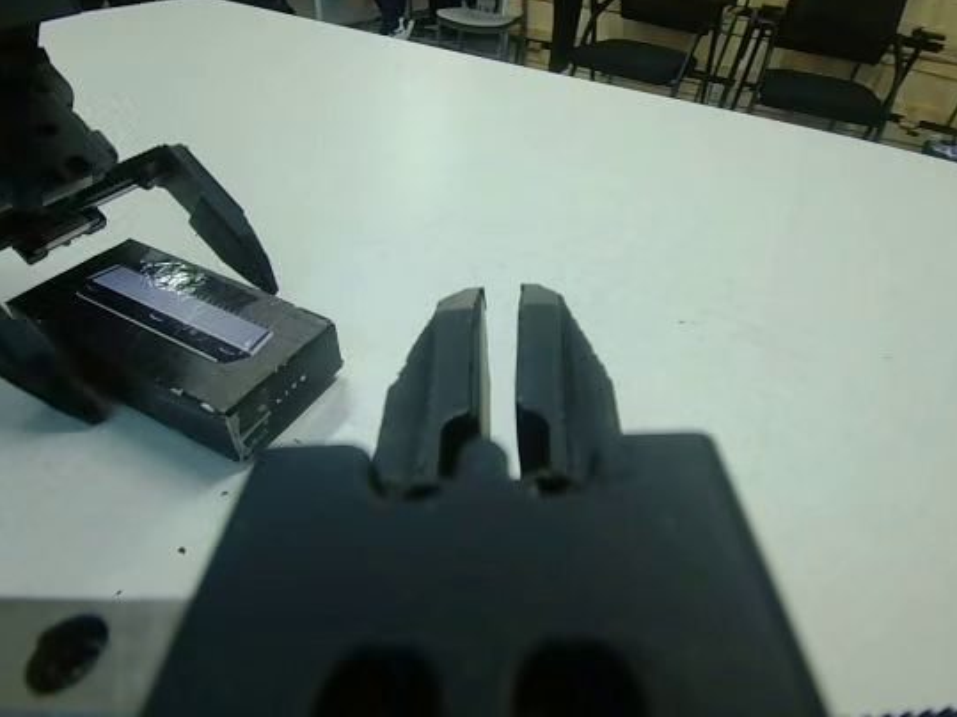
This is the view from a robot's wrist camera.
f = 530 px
> Work out how far the box @ column 253, row 380 is from the camera's viewpoint. A rough figure will do.
around 18 cm
